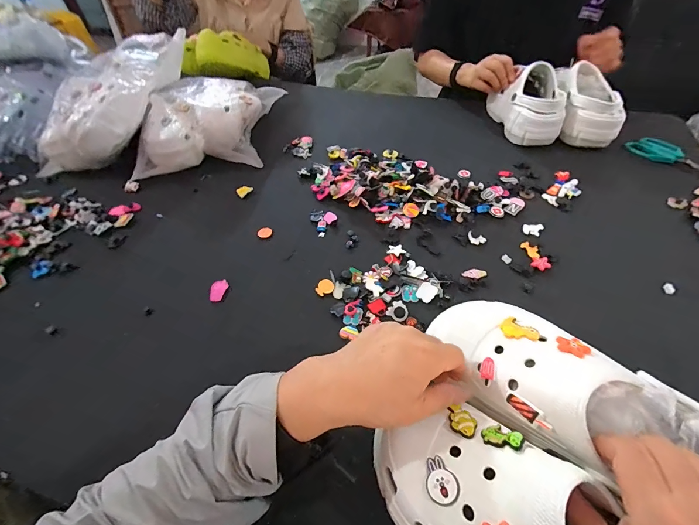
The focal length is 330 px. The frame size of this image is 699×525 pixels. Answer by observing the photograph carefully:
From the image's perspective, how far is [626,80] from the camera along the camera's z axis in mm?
1323

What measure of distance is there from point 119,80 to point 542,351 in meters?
0.781

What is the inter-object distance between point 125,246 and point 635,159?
967 millimetres

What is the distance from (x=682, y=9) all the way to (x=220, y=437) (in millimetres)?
1869

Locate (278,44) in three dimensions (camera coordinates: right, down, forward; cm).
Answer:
(-23.8, -73.5, 110.2)

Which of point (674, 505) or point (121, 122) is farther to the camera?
point (121, 122)

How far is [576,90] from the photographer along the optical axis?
0.643 meters

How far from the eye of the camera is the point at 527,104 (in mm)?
648

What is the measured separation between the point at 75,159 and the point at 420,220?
0.713 m

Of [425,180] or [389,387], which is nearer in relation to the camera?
[389,387]

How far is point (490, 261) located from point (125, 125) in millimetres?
689

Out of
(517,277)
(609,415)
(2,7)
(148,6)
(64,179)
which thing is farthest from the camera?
(2,7)

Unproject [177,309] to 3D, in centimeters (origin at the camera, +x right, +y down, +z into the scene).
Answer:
(-37.0, 10.0, 70.1)

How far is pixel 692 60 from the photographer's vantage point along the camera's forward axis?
3.923 feet

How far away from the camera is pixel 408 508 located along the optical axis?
246mm

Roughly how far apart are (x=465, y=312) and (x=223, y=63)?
90.5 centimetres

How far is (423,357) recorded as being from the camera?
0.246m

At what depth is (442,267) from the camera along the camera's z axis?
1.546ft

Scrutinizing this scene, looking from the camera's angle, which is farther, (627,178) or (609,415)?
(627,178)

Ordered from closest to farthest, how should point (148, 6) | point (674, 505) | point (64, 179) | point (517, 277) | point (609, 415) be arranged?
1. point (674, 505)
2. point (609, 415)
3. point (517, 277)
4. point (64, 179)
5. point (148, 6)

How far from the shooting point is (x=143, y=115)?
0.632 metres

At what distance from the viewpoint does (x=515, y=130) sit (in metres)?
0.668

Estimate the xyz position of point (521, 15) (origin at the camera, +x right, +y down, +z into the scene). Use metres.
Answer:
(0.444, -0.637, 0.844)
